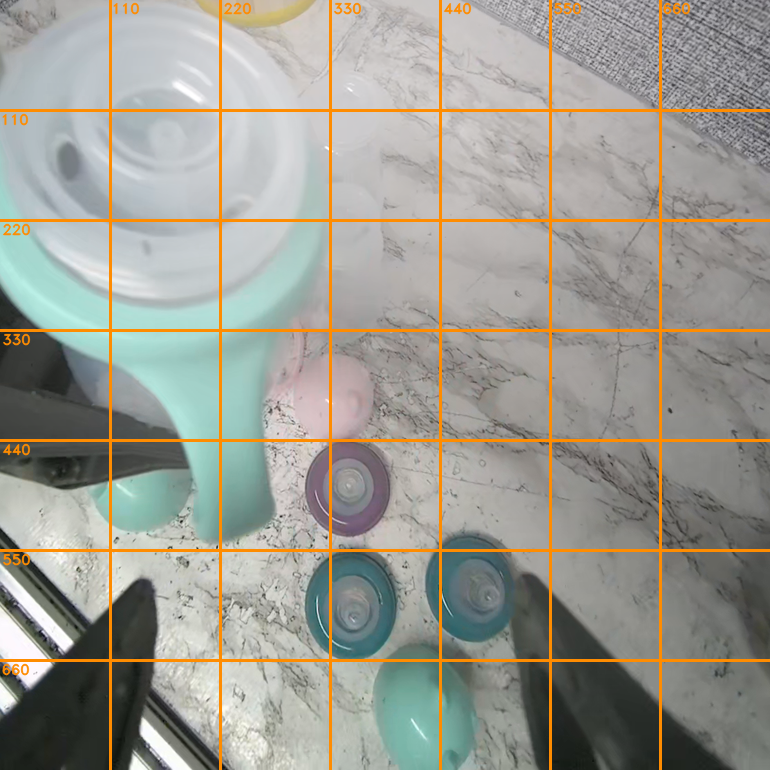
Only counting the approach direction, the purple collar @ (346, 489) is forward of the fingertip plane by 21 cm.
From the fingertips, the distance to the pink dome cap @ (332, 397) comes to 26 cm.
